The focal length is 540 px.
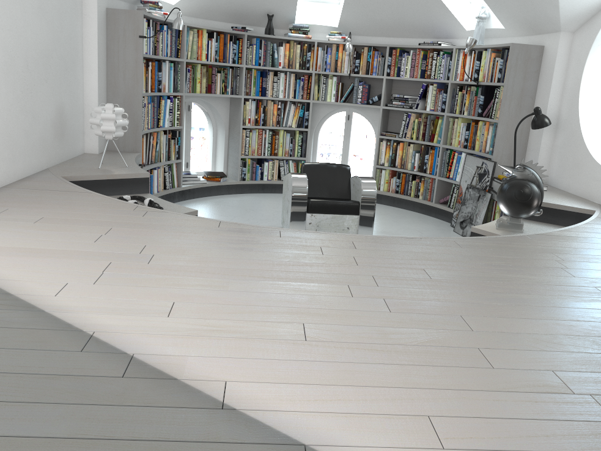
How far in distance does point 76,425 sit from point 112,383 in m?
0.18

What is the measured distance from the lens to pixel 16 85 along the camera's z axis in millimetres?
3662

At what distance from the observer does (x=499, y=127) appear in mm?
5597

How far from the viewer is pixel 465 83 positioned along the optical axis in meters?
6.14

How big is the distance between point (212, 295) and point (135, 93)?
149 inches

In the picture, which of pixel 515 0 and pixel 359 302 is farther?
pixel 515 0

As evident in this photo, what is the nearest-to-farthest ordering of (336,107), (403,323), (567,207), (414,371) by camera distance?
1. (414,371)
2. (403,323)
3. (567,207)
4. (336,107)

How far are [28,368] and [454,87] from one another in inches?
231

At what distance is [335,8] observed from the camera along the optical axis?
7.04 metres

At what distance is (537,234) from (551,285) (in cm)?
102

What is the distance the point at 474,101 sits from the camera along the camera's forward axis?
6.09 meters

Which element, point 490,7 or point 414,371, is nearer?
point 414,371

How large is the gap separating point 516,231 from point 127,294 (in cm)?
313

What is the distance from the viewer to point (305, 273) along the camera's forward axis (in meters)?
2.42

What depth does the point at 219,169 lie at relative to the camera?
7.39 m

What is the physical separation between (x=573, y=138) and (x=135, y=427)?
4961mm

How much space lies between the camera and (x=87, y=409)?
1358 mm

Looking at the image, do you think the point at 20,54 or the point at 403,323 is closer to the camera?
the point at 403,323

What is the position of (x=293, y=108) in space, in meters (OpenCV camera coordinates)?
(-0.10, -1.55, 7.16)

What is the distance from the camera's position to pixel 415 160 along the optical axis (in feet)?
22.6

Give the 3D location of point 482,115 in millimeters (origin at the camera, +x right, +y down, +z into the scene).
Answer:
(2036, -1223, 6017)

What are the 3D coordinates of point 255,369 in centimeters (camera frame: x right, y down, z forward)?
(-13, 42, 160)

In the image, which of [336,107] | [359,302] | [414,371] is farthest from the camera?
[336,107]
